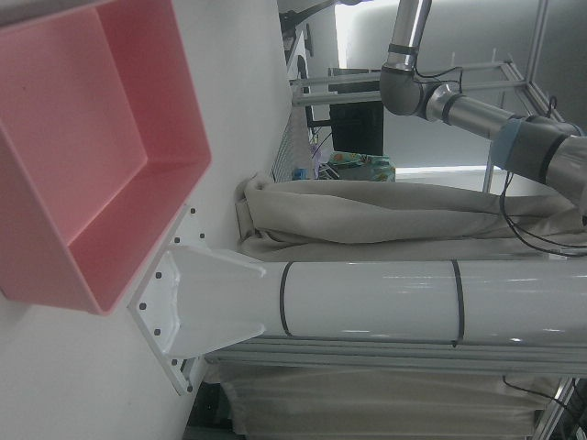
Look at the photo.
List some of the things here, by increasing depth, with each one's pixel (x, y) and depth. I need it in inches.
1. pink plastic bin: [103, 139]; 21.2 in
2. beige curtain: [297, 220]; 39.4 in

